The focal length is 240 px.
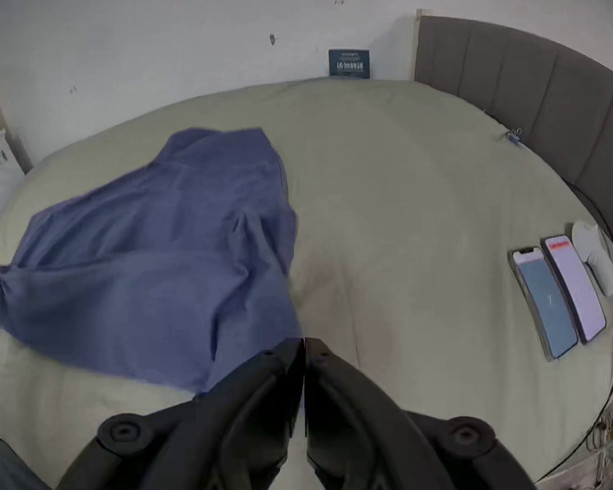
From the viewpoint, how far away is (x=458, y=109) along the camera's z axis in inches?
17.93

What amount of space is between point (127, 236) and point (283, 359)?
280mm

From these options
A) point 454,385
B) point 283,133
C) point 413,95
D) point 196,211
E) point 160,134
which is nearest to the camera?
point 454,385

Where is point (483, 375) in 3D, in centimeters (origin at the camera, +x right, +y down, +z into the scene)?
(15.3, 11.4, 14.6)

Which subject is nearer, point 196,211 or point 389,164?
point 196,211

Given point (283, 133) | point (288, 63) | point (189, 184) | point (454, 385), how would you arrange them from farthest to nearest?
point (288, 63) → point (283, 133) → point (189, 184) → point (454, 385)

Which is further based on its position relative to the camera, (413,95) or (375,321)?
(413,95)

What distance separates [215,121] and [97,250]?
0.399 m

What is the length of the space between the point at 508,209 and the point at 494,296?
0.152 m

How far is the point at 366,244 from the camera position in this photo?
0.776 feet

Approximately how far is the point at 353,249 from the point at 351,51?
939mm

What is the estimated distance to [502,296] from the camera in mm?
186

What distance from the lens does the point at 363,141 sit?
36.5 cm

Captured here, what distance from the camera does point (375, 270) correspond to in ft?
0.717

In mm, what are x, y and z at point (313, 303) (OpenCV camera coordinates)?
(6, 52, 203)

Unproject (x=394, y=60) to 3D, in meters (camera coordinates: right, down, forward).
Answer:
(0.387, -0.788, 0.758)

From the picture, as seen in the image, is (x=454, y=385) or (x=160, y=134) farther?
(x=160, y=134)

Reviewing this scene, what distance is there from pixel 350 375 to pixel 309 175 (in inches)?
10.90

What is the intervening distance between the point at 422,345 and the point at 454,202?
19.2cm

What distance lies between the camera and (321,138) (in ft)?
1.243

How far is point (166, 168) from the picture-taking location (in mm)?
310

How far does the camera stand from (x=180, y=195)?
28.1 centimetres

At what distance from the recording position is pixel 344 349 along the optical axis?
17.7cm
